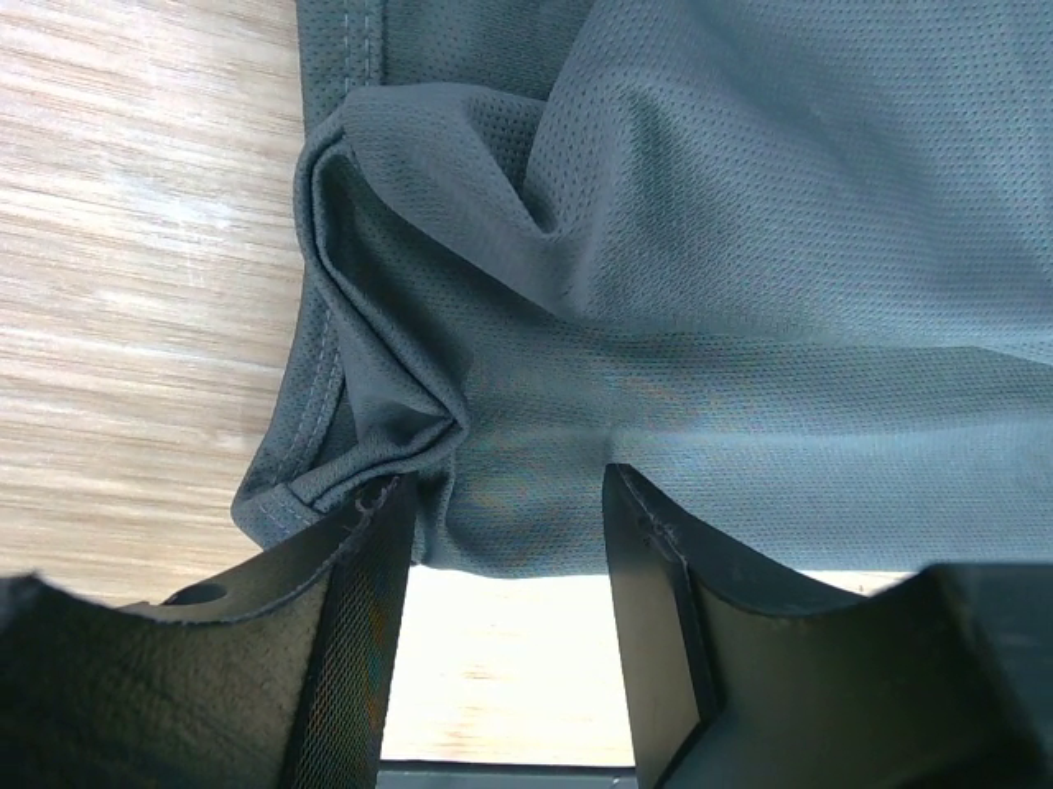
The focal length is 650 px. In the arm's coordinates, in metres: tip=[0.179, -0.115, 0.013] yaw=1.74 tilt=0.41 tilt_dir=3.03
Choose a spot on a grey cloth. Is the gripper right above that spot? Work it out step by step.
Grey cloth: at (726, 247)
Spot straight below the gripper: (513, 475)
Gap right in the picture ≈ 0.037 m
Gap up in the picture ≈ 0.056 m
Picture right, in the arm's axes = (cos(yaw), sin(yaw)) = (cos(1.74), sin(1.74)) = (-0.168, 0.986)
Picture up, in the arm's axes = (-sin(yaw), cos(yaw)) = (-0.986, -0.168)
Move = gap right × picture right + gap up × picture up = 0.037 × (-0.168, 0.986) + 0.056 × (-0.986, -0.168) = (-0.061, 0.027) m
New position = tip + move = (0.179, -0.115) + (-0.061, 0.027) = (0.118, -0.088) m
Distance to move = √((-0.061)² + 0.027²) = 0.067 m
Lined up (within 0.02 m)? 0.067 ≥ 0.02, so no
